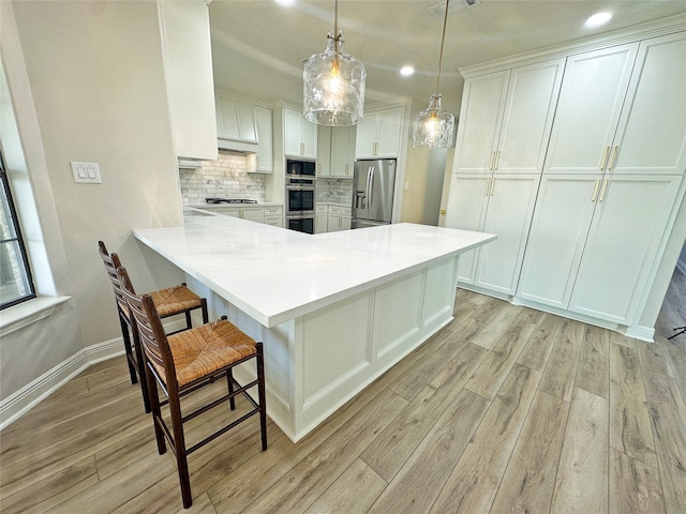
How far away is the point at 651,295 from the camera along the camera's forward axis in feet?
7.57

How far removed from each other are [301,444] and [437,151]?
200 inches

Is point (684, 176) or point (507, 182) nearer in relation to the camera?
point (684, 176)

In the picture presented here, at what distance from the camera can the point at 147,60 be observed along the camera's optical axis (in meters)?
1.74

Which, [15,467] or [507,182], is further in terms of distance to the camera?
[507,182]

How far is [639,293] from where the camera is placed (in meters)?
2.33

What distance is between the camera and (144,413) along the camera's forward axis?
1442mm

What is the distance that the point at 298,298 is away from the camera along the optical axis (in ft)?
2.88

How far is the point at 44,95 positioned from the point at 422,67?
3.17 meters

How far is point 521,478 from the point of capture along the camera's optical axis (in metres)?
1.20

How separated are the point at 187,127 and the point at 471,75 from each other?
2888mm

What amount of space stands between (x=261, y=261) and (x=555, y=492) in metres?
1.59

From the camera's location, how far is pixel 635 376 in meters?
1.89

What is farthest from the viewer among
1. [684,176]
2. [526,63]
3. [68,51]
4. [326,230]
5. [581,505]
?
[326,230]

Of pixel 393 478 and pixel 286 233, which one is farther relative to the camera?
pixel 286 233

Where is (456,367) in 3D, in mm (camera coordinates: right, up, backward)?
(793, -778, -1922)

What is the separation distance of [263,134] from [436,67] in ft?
8.93

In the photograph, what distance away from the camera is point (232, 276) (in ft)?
3.41

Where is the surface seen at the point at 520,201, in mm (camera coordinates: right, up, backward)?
(1837, 572, -2838)

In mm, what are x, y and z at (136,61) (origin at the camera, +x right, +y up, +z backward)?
(-1281, 1215, -1701)

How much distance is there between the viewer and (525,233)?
2842mm

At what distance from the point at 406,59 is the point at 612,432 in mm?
3366

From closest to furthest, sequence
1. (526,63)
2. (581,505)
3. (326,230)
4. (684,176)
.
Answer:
(581,505) → (684,176) → (526,63) → (326,230)
